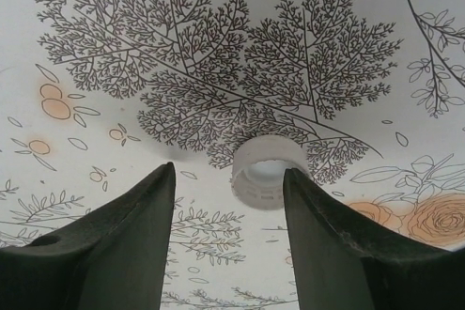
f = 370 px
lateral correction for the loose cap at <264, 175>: Right.
